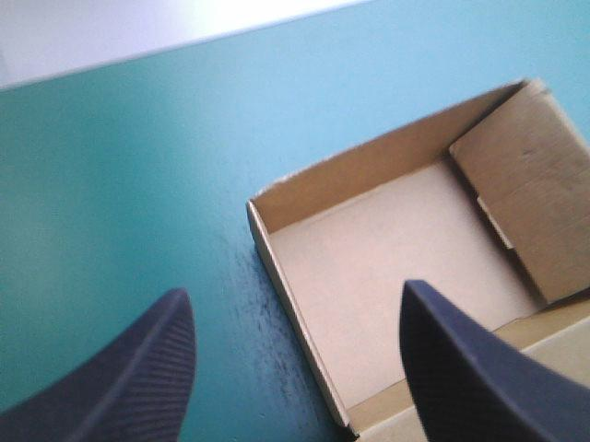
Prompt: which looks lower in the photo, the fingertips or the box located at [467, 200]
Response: the fingertips

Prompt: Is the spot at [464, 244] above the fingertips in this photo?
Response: yes

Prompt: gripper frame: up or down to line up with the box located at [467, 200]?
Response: down

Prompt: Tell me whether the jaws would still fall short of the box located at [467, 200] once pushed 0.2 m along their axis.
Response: yes

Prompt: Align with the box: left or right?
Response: right

